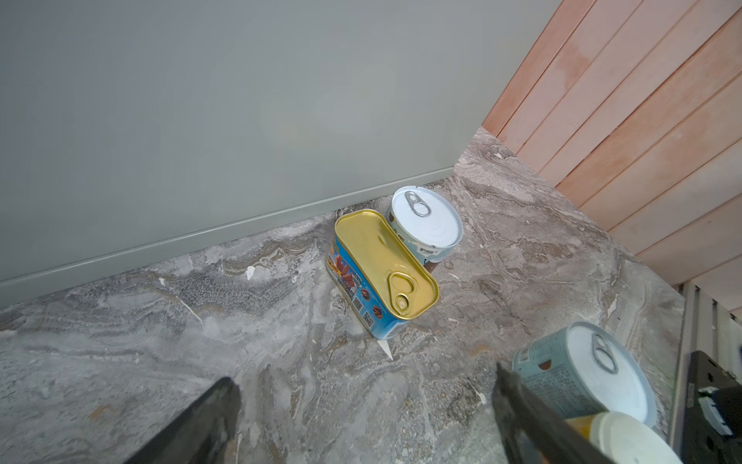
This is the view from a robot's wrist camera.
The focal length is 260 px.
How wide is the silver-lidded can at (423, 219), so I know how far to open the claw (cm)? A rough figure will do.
8
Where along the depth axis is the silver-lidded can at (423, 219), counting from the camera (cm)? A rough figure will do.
25
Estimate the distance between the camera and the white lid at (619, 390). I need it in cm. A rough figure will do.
20
